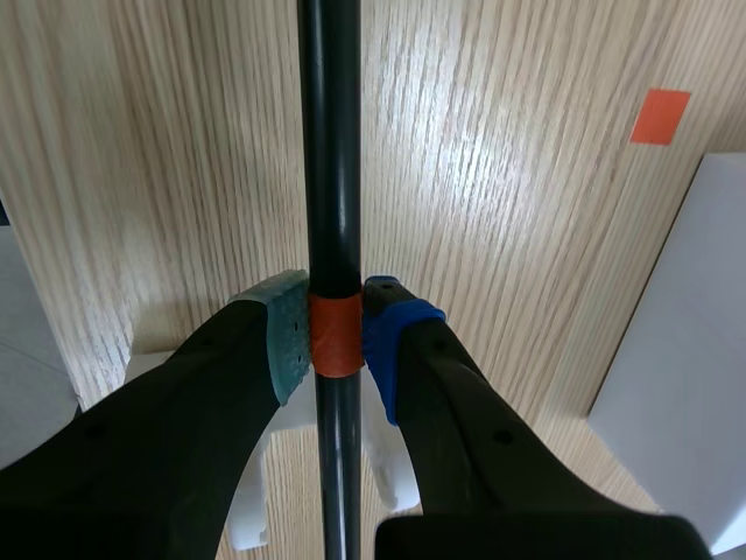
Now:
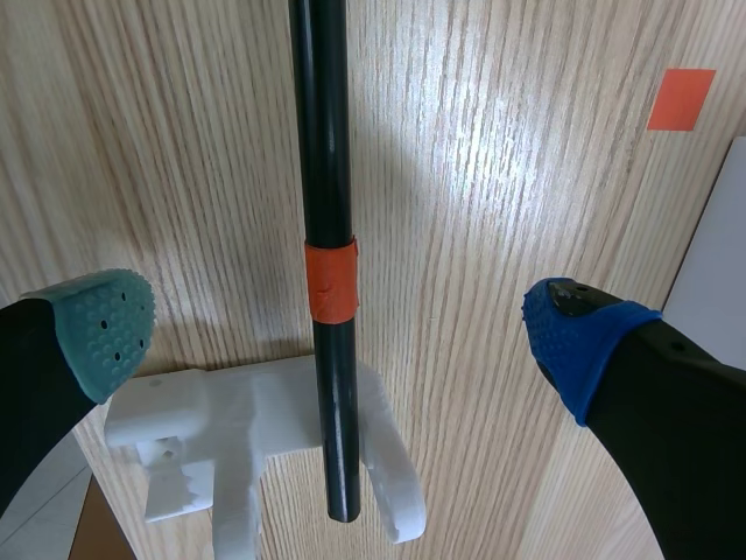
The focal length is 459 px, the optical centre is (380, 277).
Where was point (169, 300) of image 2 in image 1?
[186, 280]
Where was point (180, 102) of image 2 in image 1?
[213, 93]
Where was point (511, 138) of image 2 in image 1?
[509, 143]
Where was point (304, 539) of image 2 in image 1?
[293, 520]
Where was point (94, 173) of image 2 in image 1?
[127, 156]
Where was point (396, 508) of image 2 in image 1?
[397, 478]
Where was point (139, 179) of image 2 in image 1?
[168, 163]
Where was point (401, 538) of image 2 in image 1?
[399, 506]
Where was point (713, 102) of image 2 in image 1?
[688, 120]
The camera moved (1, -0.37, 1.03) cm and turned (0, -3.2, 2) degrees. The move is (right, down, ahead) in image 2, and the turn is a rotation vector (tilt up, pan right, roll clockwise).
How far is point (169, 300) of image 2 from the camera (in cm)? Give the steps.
In image 1: (186, 280)
Lens distortion: small
Corrected for the turn = (186, 280) rotated by (0, 3.2, -2) degrees = (216, 286)
Disparity in x = 216 - 169 = 47 px
Pixels from centre = 216 - 380 = -164 px
Depth = (focal length * move right - pixels from centre * move ahead) / disparity = (459 * 1 - (-164) * 1.03) / 47 = (459 - (-168.92)) / 47 = 627.92 / 47 = 13.4 cm
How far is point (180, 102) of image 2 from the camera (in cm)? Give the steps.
In image 1: (213, 93)
Lens distortion: small
Corrected for the turn = (213, 93) rotated by (0, 3.2, -2) degrees = (235, 102)
Disparity in x = 235 - 180 = 55 px
Pixels from centre = 235 - 380 = -145 px
Depth = (focal length * move right - pixels from centre * move ahead) / disparity = (459 * 1 - (-145) * 1.03) / 55 = (459 - (-149.35)) / 55 = 608.35 / 55 = 11.1 cm
